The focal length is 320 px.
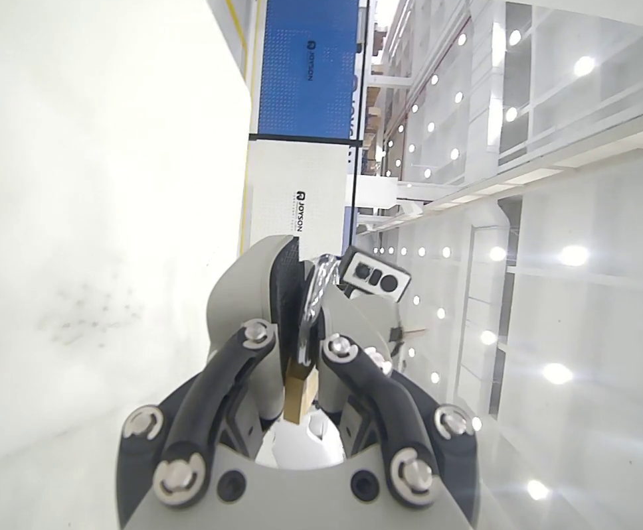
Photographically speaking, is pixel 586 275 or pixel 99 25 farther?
pixel 586 275

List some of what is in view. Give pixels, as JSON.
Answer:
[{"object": "padlock", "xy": [300, 397]}]

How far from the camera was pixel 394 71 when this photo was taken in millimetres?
6538

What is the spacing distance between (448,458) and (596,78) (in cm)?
540.6

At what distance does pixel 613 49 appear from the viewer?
3473 millimetres

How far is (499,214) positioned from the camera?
5056mm

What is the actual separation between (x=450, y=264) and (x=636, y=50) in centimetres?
373.4

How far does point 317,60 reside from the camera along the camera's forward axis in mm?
3039

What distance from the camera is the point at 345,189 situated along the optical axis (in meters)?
3.134

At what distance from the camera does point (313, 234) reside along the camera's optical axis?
10.312 ft

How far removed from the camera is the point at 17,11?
0.137m

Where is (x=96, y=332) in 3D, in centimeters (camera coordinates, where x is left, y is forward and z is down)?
(17.5, 23.3, 5.3)

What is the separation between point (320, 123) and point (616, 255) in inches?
145.48

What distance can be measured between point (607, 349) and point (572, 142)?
2.589 metres

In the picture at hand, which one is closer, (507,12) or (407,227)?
(507,12)

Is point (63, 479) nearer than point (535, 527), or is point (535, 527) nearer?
point (63, 479)

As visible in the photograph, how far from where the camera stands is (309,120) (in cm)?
311.6

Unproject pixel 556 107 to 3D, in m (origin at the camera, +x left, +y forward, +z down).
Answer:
(-3.127, 4.180, -2.087)
